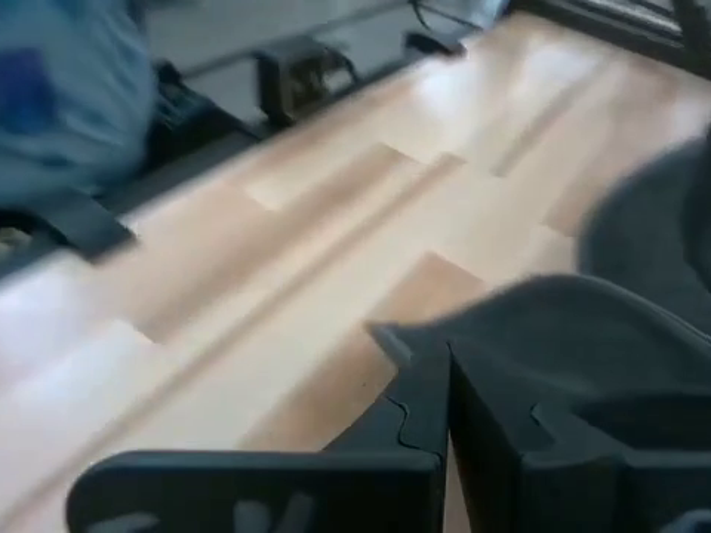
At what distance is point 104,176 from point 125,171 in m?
0.03

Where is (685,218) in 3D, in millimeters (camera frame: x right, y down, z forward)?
(196, -29, 268)

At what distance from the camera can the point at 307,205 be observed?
0.30m

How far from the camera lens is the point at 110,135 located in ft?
2.10

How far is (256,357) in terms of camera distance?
222 mm

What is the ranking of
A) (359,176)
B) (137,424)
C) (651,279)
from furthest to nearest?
(359,176)
(651,279)
(137,424)

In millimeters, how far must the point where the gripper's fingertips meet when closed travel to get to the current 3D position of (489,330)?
122

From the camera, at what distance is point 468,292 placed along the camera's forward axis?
0.851 feet

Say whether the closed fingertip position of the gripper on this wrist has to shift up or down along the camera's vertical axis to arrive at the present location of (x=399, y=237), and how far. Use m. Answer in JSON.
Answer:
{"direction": "up", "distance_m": 0.036}

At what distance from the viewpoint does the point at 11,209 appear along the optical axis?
614mm

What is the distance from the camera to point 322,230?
284mm

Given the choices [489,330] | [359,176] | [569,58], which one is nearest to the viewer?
[489,330]

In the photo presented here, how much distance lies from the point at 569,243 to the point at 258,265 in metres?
0.19

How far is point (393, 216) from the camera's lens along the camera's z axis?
11.73 inches

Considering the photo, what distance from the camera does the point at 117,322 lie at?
0.752 feet

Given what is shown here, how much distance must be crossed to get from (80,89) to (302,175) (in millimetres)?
417

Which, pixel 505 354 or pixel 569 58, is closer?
pixel 505 354

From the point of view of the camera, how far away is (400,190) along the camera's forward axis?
31.7 cm

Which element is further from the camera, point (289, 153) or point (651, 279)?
point (289, 153)

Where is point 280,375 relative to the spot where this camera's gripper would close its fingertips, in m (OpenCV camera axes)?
(-0.053, 0.029, 0.108)

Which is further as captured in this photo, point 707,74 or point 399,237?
point 707,74

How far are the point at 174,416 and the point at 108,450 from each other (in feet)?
0.08

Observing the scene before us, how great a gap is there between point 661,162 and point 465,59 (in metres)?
0.26

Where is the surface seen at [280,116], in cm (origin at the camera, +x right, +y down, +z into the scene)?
(-5.1, -10.4, 33.9)

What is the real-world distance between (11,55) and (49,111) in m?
0.06

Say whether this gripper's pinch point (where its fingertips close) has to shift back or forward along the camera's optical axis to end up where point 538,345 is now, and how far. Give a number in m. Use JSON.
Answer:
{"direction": "forward", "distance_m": 0.107}

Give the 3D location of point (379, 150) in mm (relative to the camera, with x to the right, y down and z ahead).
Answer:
(18, -84, 348)
